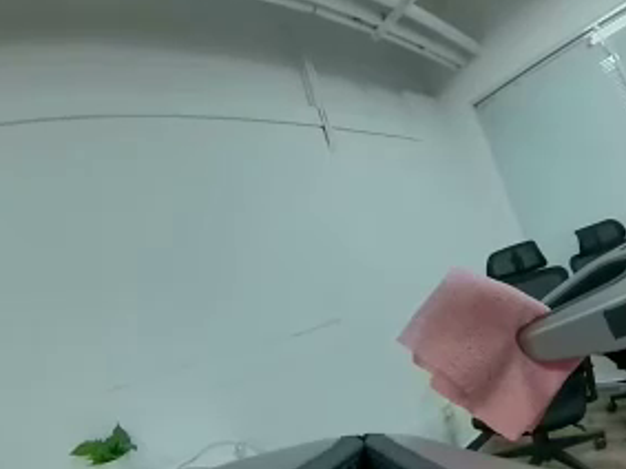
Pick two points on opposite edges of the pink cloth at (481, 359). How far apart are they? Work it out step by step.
Actual size ≈ 8.6 cm
Edges: (451, 402), (525, 297)
Size in pixels = sqrt((525 - 451)^2 + (402 - 297)^2) = 128 px
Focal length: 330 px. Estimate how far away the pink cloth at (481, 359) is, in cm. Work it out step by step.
Depth = focal length * actual size / size in pixels = 330 * 8.6 / 128 = 22.2 cm
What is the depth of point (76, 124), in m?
1.08
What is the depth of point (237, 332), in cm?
129.4
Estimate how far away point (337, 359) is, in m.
1.53
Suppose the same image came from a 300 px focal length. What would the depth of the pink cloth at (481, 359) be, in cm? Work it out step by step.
Depth = focal length * actual size / size in pixels = 300 * 8.6 / 128 = 20.2 cm
